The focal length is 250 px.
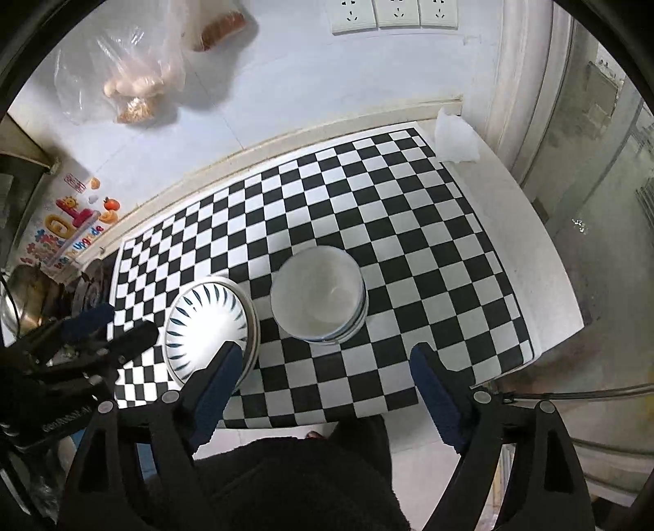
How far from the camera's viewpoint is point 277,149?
54.9cm

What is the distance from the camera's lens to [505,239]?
13.61 inches

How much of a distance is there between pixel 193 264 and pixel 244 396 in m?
0.299

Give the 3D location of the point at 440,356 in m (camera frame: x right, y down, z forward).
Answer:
(0.160, 0.110, 0.312)

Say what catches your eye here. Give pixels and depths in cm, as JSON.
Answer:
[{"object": "plates", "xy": [208, 326], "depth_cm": 41.0}]

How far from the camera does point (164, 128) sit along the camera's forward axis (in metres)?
0.417

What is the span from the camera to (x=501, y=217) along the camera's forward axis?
1.183 ft

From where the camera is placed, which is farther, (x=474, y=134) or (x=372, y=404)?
(x=474, y=134)

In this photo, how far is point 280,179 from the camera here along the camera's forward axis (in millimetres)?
515

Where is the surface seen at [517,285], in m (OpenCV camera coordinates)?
(0.305, 0.014, 0.315)

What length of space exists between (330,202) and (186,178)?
1.374 feet

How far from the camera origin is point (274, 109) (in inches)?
18.12

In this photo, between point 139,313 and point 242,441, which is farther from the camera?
point 242,441

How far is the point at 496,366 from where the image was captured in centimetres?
28.4

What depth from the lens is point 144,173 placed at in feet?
1.666

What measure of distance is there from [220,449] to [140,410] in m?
1.397

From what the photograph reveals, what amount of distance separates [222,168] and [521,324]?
712 millimetres

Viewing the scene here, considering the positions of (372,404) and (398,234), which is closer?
(372,404)
